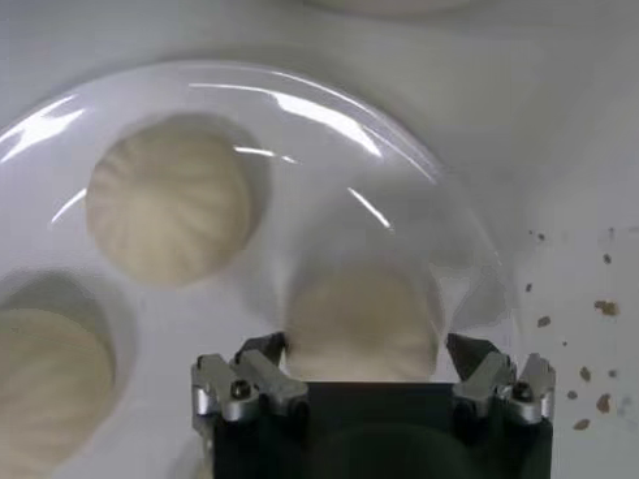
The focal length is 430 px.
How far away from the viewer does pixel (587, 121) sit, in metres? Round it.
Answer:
Looks like 0.25 metres.
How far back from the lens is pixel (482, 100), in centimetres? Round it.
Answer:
That's 25 centimetres.
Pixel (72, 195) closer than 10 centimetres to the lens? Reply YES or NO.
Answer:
NO
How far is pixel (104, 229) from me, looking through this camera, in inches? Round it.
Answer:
Roughly 8 inches from the viewpoint.
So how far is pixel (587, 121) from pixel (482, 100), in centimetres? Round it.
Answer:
It comes to 7 centimetres.
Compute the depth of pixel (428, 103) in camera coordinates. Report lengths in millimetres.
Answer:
Close to 253 millimetres.
